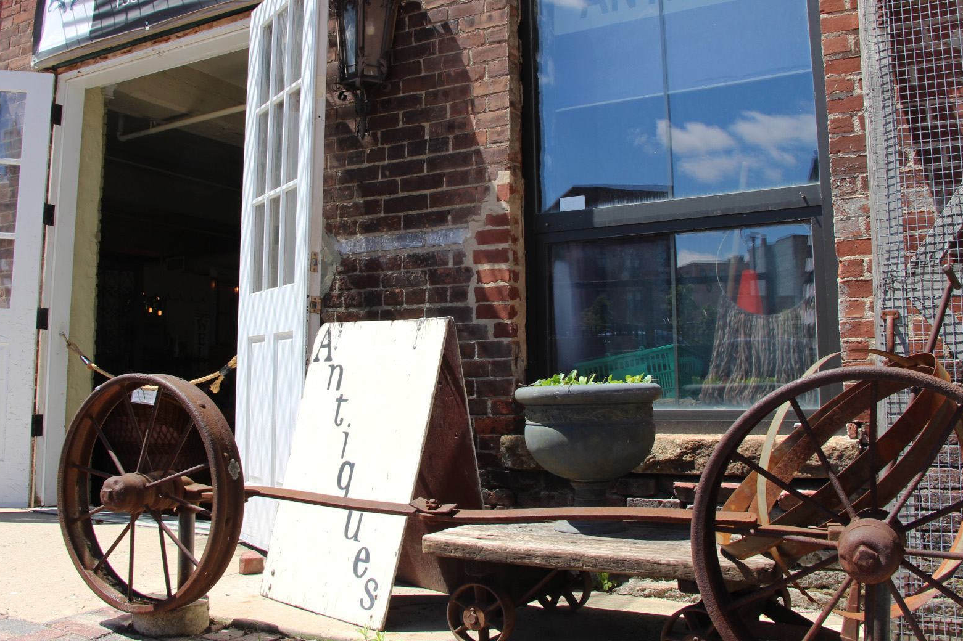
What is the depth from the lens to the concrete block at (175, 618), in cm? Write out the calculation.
Edges: (133, 627), (209, 608)
True size parallel to the image plane ~ 24.3 cm
Size in the image = sqrt((209 - 133)**2 + (627 - 608)**2) = 78 px
Focal length ~ 830 px
Distance from the camera = focal length * true size / size in the image = 830 * 24.3 / 78 = 258.6 cm
